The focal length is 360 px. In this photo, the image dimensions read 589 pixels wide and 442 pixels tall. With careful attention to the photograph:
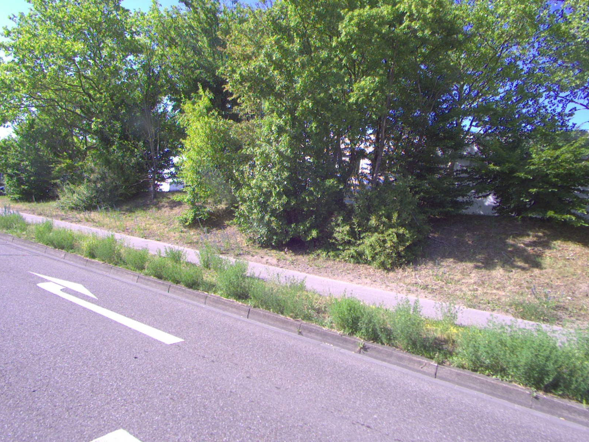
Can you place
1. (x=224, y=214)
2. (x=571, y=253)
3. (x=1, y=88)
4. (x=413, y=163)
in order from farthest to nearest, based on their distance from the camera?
(x=1, y=88), (x=224, y=214), (x=413, y=163), (x=571, y=253)

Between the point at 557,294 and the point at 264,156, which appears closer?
the point at 557,294

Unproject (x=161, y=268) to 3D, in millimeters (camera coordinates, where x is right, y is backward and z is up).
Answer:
(-2765, -7558, -945)

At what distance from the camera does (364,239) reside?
10823mm

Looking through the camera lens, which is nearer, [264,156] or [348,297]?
[348,297]

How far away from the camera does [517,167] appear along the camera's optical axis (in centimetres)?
1036

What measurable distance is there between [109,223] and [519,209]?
16750 millimetres

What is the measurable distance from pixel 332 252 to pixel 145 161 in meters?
14.9

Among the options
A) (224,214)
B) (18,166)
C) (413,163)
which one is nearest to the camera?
(413,163)

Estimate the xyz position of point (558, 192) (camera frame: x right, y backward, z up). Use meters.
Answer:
(7.57, -10.33, 0.79)

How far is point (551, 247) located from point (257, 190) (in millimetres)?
8843

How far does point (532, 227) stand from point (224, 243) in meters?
10.2

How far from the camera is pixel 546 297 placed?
7856 millimetres

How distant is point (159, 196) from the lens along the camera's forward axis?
67.5 ft

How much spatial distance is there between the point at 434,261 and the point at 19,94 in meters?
20.6

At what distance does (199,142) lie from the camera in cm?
1419

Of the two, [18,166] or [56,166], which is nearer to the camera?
[56,166]

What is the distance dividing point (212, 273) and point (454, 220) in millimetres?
8862

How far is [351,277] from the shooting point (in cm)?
982

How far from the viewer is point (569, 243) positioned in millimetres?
10399

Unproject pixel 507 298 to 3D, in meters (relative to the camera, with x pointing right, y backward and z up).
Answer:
(4.84, -8.16, -1.69)

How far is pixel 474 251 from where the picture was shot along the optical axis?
10.8 meters

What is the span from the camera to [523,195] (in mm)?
11924
